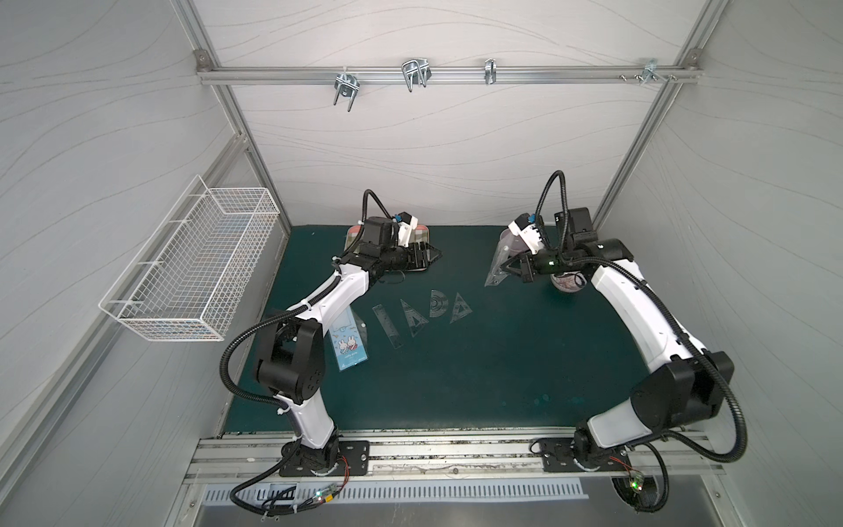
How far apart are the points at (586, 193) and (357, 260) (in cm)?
90.2
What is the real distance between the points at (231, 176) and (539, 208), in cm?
83.8
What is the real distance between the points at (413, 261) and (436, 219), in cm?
49.4
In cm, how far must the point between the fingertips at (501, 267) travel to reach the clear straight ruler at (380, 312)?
42.3
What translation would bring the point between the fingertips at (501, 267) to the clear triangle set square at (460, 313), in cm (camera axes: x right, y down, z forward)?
-8.2, 15.2, 21.4
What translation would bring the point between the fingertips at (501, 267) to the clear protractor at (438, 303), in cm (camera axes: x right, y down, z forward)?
-15.0, 12.2, 23.6
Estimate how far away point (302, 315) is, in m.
0.501
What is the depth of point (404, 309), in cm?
101.6
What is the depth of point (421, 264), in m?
0.789
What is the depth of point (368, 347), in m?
0.938
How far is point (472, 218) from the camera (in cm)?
124.8
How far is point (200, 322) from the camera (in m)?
0.545
